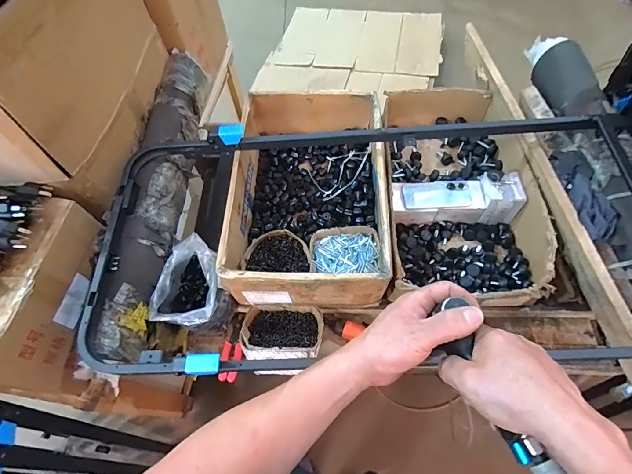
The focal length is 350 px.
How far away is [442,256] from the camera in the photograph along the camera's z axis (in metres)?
0.858

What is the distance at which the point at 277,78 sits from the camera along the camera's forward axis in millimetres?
2083

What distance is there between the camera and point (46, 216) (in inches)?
27.31

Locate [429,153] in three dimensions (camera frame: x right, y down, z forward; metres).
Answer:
(0.328, -0.243, 1.025)

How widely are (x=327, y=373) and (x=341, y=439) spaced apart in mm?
1074

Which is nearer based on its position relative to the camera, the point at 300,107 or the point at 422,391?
the point at 300,107

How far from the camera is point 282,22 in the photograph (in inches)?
99.01

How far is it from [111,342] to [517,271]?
85.7 centimetres

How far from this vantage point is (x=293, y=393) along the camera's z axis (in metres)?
0.364

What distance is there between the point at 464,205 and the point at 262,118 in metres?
0.584

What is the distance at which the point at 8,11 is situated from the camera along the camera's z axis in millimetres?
529

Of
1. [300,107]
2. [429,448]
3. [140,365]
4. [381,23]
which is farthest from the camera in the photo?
[381,23]

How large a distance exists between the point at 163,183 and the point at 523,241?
85.0 cm

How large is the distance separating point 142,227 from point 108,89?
30.5 centimetres

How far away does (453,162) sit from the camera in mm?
1005

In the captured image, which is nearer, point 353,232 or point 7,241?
point 7,241

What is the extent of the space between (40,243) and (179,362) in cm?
37.0

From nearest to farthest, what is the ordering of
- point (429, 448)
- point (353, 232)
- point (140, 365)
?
point (140, 365), point (353, 232), point (429, 448)

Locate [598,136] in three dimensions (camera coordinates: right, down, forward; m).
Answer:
(0.623, -0.220, 0.780)

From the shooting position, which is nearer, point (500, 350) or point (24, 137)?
point (500, 350)

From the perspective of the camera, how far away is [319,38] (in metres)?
2.229

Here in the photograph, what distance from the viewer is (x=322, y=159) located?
40.01 inches

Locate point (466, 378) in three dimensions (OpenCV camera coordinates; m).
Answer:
(0.140, 0.132, 0.330)
